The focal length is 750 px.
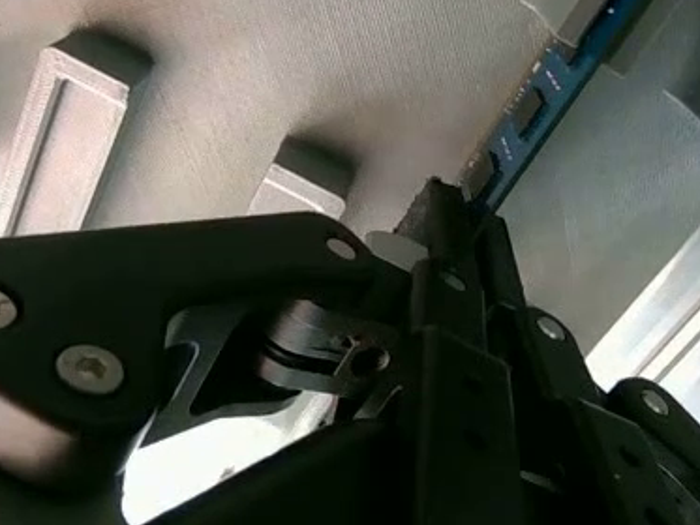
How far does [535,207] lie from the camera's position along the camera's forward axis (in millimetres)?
164

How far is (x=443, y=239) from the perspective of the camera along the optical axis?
0.438 feet

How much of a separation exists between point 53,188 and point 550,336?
10.7cm

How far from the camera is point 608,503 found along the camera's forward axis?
3.28 inches

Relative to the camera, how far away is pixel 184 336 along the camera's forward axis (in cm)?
9.7

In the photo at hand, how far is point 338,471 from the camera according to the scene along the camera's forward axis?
0.08m

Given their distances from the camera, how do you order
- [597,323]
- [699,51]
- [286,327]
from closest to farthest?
[286,327] < [699,51] < [597,323]

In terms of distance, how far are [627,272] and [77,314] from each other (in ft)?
0.42

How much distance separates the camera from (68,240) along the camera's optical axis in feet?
0.31

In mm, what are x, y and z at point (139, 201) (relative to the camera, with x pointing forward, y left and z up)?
(170, 47, 14)

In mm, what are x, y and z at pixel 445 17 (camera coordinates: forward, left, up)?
(146, -19, 48)

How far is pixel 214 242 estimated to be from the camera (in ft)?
0.35

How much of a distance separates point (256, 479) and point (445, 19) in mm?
103

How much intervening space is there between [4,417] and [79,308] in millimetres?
17

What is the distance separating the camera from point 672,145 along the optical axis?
0.15 meters

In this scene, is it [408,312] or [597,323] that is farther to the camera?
[597,323]

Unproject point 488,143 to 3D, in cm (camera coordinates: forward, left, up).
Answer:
(15.4, -2.9, 2.5)

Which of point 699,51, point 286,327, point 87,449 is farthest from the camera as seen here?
point 699,51

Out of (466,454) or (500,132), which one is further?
(500,132)

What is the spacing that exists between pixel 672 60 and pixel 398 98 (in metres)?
0.06

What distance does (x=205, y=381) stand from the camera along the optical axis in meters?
0.11

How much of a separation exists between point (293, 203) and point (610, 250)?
0.241 ft

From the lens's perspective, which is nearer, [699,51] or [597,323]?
[699,51]
